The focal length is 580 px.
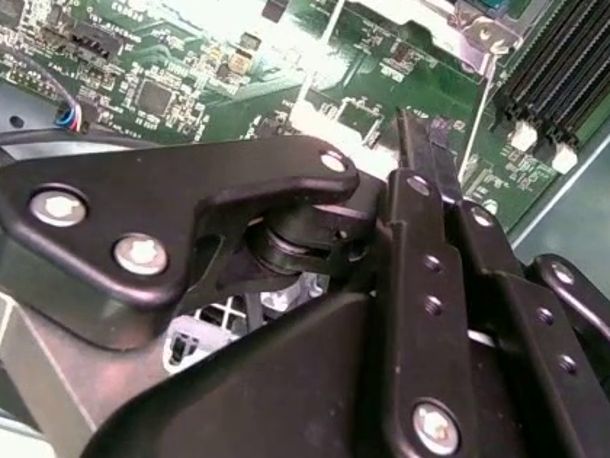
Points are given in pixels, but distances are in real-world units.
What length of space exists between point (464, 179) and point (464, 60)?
57 millimetres

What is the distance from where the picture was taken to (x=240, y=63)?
0.707 ft

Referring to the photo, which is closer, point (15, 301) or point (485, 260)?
point (15, 301)

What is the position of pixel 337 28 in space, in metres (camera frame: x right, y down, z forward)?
(0.012, -0.074, 0.207)

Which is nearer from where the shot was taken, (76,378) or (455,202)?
(76,378)

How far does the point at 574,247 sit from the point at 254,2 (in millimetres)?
152

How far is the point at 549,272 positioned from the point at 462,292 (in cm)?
3.4

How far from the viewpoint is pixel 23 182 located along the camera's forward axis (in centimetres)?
7.5

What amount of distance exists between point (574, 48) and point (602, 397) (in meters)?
0.164

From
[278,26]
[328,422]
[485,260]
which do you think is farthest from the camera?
[278,26]

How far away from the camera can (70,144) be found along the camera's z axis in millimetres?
258

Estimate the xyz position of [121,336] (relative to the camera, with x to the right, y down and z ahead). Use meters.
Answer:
(-0.022, 0.013, 0.072)

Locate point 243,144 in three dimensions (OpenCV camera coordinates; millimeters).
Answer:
(-11, -15, 105)

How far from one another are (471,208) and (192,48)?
0.134 metres

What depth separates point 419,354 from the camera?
0.073m

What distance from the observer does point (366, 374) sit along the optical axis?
0.074m

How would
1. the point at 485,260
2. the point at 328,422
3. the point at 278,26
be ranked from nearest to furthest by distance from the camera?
the point at 328,422 → the point at 485,260 → the point at 278,26

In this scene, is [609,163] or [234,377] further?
[609,163]

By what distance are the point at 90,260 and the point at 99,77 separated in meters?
0.176

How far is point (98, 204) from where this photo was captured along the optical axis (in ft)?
0.253

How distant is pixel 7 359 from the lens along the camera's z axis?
7.8cm

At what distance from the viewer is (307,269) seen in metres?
0.112

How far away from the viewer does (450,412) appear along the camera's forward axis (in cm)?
6.6
